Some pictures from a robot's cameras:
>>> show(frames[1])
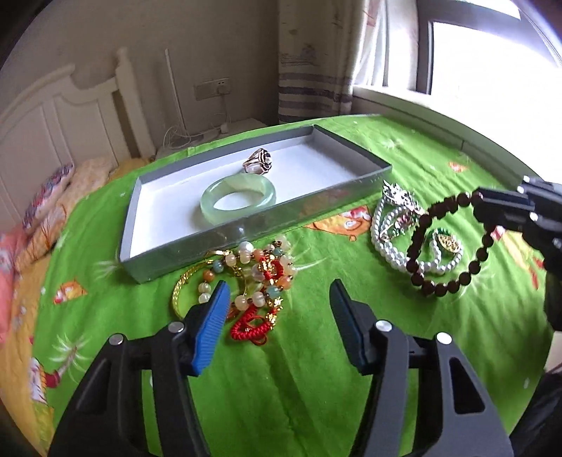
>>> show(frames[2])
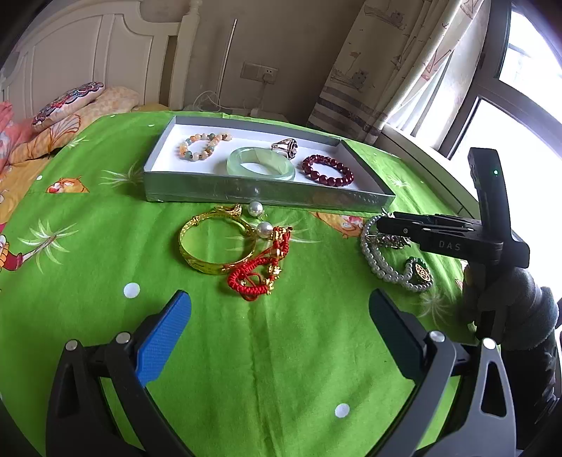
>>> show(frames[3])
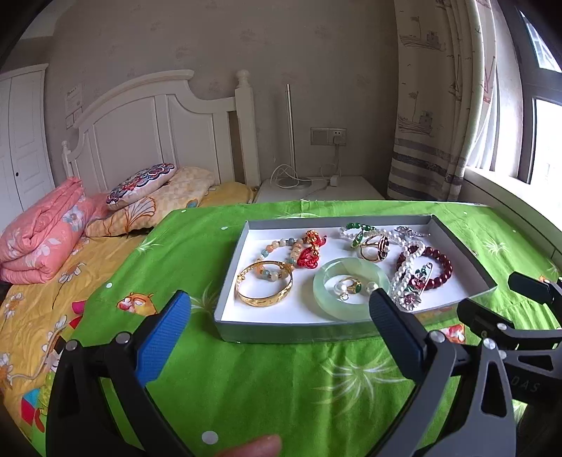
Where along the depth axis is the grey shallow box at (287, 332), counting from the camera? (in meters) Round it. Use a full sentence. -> In camera coordinates, the grey shallow box at (287, 332) has a depth of 0.15 metres.
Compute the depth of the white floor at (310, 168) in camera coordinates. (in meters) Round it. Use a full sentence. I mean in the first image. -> Seen from the camera, the white floor at (310, 168) lies at a depth of 0.28 metres.
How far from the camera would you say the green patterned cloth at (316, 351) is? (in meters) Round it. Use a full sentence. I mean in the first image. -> The green patterned cloth at (316, 351) appears at a camera distance of 0.12 metres.
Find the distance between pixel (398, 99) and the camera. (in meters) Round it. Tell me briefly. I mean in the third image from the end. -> The camera sees pixel (398, 99) at a depth of 0.44 metres.
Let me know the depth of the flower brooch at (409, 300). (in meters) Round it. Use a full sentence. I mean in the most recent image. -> From the look of it, the flower brooch at (409, 300) is 0.17 metres from the camera.
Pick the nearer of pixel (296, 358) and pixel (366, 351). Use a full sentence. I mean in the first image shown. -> Of pixel (296, 358) and pixel (366, 351), the shallower in depth is pixel (366, 351).
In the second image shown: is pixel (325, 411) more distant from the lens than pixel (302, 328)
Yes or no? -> no
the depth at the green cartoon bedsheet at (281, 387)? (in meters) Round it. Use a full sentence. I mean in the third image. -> The distance from the camera to the green cartoon bedsheet at (281, 387) comes out to 0.13 metres.
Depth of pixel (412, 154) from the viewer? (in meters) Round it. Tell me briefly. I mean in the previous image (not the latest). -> The camera depth at pixel (412, 154) is 0.54 metres.
